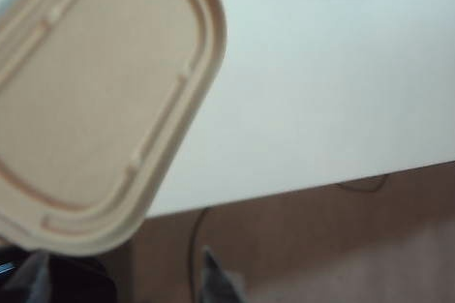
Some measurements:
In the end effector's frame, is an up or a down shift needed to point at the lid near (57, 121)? Shift down.
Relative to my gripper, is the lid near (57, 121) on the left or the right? Pretty sure it's left.
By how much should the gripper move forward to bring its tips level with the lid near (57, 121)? About 0.127 m along the axis.
